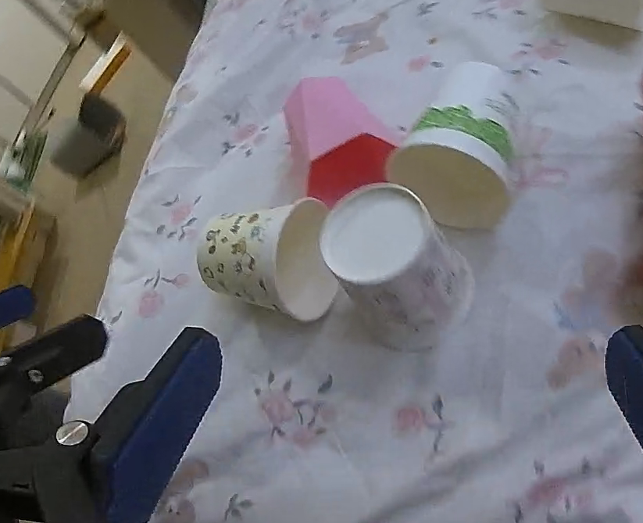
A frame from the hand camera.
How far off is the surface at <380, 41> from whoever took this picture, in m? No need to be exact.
0.38 meters or so.
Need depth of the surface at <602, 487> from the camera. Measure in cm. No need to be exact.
17 centimeters, roughly.
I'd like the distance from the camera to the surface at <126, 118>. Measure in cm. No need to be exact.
Roughly 157 centimeters.
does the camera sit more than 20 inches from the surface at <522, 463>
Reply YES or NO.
NO.
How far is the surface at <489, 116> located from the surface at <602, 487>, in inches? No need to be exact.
Looks like 8 inches.
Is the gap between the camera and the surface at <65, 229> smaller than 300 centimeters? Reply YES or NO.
YES.
